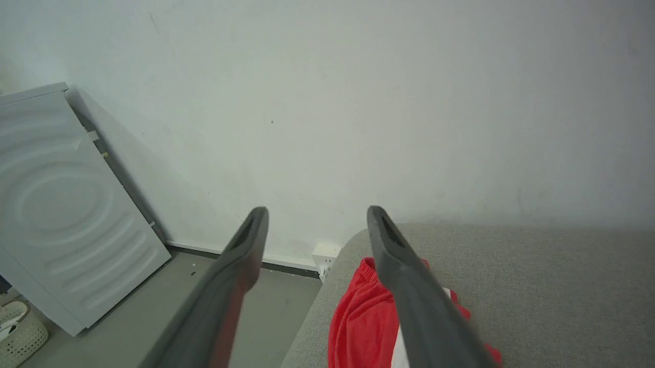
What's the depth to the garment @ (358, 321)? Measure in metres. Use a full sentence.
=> Relative to the camera, the garment @ (358, 321) sits at a depth of 0.28 metres.
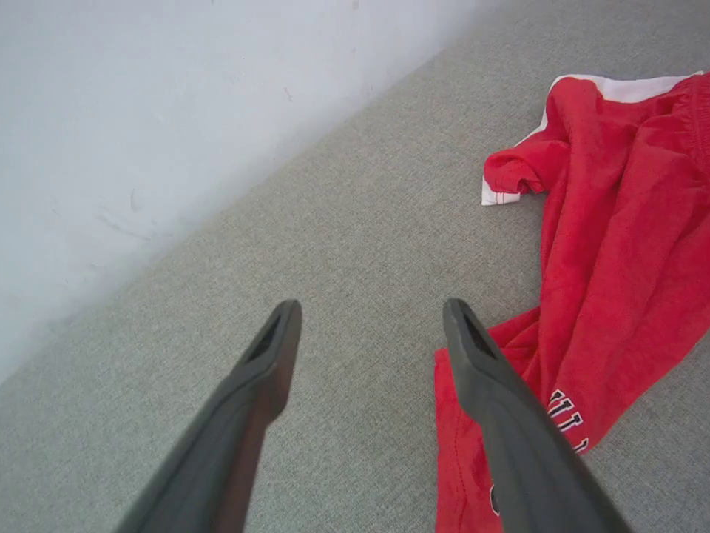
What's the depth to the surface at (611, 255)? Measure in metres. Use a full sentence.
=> Relative to the camera, the surface at (611, 255) sits at a depth of 0.20 metres.
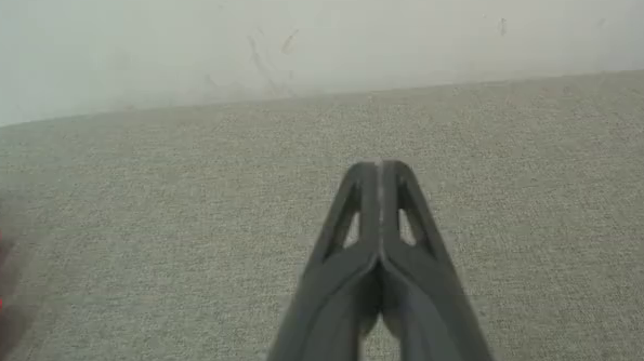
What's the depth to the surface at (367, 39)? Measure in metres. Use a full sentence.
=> Relative to the camera, the surface at (367, 39) sits at a depth of 0.49 metres.
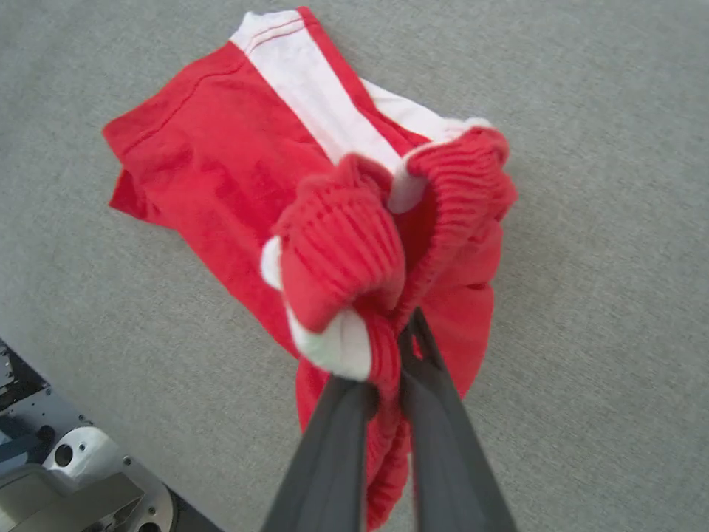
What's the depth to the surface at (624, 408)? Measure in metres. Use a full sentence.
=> Relative to the camera, the surface at (624, 408) sits at a depth of 0.19 metres.
